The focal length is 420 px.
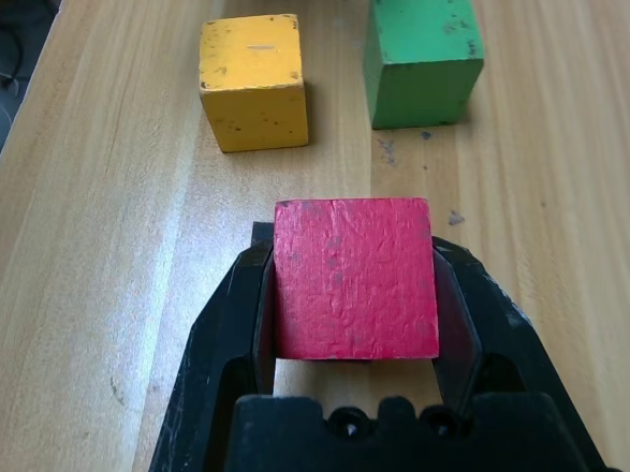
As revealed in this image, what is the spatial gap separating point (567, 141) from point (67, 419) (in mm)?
231

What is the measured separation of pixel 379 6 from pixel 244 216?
0.101m

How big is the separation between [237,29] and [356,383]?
14.5 cm

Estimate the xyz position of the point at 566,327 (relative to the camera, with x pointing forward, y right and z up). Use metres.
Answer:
(0.157, 0.093, -0.034)

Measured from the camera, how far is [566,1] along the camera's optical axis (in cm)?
22.6

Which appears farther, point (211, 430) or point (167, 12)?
point (167, 12)

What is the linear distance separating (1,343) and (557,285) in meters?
0.213

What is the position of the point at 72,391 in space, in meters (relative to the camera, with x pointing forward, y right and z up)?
(0.149, -0.087, -0.056)

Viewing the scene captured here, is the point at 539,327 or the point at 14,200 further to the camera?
the point at 14,200

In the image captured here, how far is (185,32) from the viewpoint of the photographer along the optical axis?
0.218 m

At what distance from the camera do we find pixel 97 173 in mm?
185

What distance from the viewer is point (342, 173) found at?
0.185 metres

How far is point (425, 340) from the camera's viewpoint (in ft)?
0.335

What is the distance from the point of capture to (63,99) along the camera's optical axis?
0.661 feet

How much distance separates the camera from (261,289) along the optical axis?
0.096 m

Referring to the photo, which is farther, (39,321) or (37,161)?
(37,161)

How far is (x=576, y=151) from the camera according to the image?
18.8 centimetres

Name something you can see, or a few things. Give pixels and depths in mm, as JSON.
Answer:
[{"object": "red block", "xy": [353, 277], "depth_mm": 106}]
